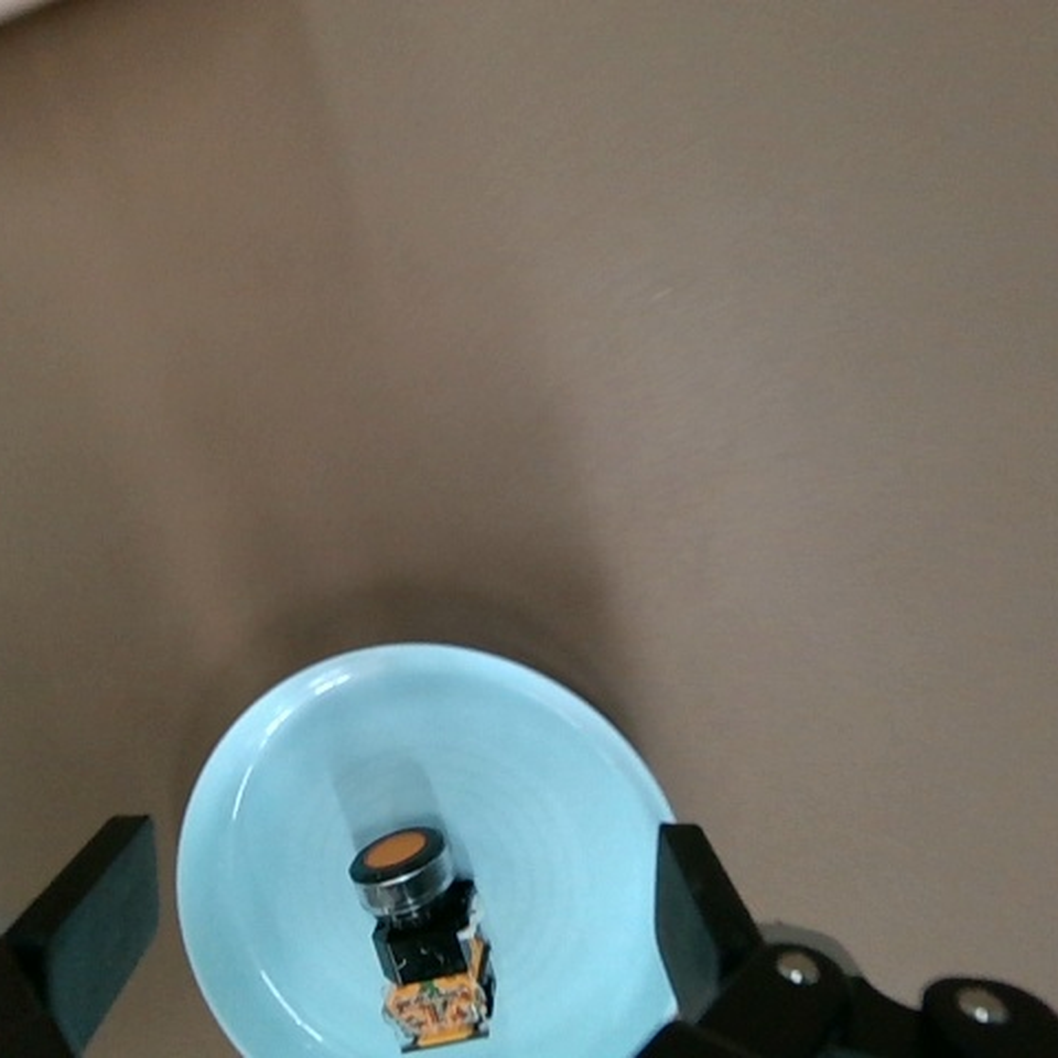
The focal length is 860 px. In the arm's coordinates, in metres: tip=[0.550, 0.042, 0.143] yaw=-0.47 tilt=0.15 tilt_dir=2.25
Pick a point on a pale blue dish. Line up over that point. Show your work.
Pale blue dish: pixel (265, 818)
Going straight down, the gripper lands at: (489, 682)
Error right in the picture ~ -0.084 m
Error up in the picture ~ -0.055 m
Picture right, in the arm's axes = (cos(yaw), sin(yaw)) = (cos(-0.47), sin(-0.47)) = (0.892, -0.453)
Picture up, in the arm's axes = (-sin(yaw), cos(yaw)) = (0.453, 0.892)
Move = error right * picture right + error up * picture up = -0.084 * (0.892, -0.453) + (-0.055) * (0.453, 0.892) = (-0.100, -0.011) m
New position = tip + move = (0.550, 0.042) + (-0.100, -0.011) = (0.450, 0.031) m
Distance to move = sqrt((-0.100)**2 + (-0.011)**2) = 0.101 m
Lined up before moving (within 0.02 m)? 0.101 >= 0.02, so no
